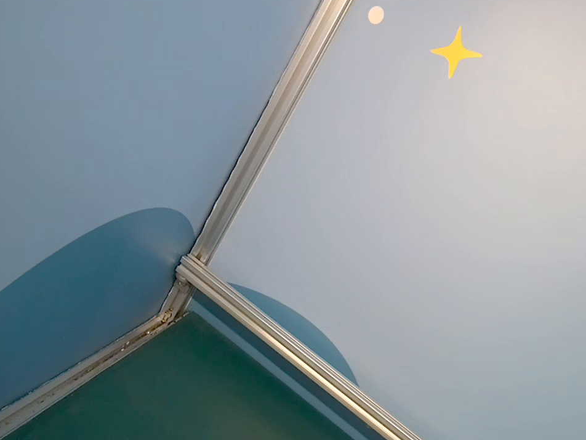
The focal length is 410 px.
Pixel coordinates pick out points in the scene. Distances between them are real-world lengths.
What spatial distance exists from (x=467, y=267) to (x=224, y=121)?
39.8cm

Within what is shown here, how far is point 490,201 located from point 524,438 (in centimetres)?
35.5

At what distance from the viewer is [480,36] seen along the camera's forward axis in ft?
1.99

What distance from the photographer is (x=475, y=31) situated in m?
0.61

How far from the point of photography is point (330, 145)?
65.9cm

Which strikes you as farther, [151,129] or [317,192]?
[317,192]

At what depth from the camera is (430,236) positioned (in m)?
0.64

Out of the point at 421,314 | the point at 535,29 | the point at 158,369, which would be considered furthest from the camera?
the point at 421,314

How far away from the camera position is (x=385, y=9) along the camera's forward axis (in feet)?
2.06

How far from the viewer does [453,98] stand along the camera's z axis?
61.9 centimetres

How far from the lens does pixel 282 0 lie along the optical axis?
0.54 meters

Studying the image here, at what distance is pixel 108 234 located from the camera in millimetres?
436

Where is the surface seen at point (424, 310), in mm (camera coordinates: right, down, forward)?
(202, 138, 656)

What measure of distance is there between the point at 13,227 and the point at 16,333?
0.410ft

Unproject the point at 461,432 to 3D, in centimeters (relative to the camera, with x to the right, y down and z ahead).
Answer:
(27.9, 33.1, 66.6)

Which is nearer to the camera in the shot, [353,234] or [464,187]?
[464,187]

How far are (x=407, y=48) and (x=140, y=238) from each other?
425 millimetres

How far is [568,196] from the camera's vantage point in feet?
1.97

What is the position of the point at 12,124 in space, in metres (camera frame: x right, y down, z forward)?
(-0.184, -0.057, 0.271)

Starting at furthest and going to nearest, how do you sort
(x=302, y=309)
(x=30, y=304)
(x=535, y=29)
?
(x=302, y=309)
(x=535, y=29)
(x=30, y=304)

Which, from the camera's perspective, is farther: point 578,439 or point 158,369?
point 578,439

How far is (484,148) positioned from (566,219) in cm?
14.0

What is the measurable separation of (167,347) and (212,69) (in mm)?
367
